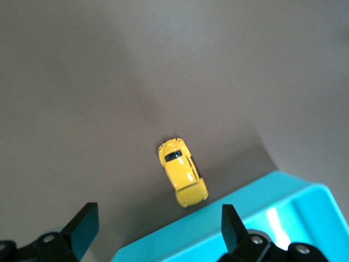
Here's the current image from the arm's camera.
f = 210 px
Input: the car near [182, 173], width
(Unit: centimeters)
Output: That'd be about 4.5 centimeters.
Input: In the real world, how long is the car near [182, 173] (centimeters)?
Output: 10.6 centimeters.
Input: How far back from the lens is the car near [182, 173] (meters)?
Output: Approximately 0.309 meters.
